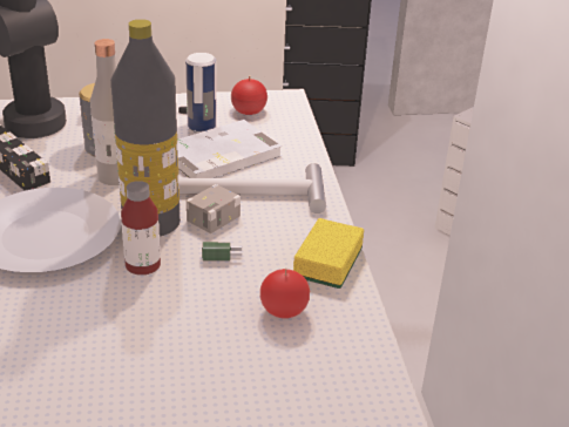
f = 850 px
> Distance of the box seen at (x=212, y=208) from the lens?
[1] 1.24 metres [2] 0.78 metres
[1]
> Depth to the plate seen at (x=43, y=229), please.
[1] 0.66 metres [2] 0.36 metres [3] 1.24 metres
[3]
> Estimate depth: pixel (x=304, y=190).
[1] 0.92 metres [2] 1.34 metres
[2]
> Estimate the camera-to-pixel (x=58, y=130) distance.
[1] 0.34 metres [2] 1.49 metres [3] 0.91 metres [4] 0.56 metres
[2]
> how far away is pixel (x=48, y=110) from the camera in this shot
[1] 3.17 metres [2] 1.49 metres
[2]
